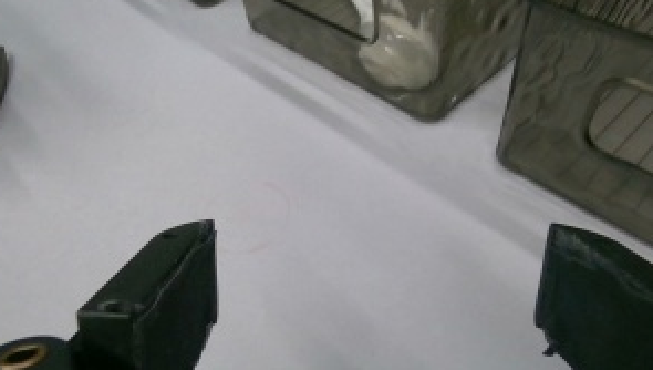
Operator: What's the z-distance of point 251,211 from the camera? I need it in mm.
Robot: 211 mm
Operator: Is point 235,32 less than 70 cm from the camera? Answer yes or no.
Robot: yes
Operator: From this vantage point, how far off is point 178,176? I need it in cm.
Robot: 23.1 cm
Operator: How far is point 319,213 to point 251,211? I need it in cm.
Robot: 3.1 cm
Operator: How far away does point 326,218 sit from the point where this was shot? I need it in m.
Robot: 0.204 m
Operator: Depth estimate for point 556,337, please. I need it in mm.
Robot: 92 mm
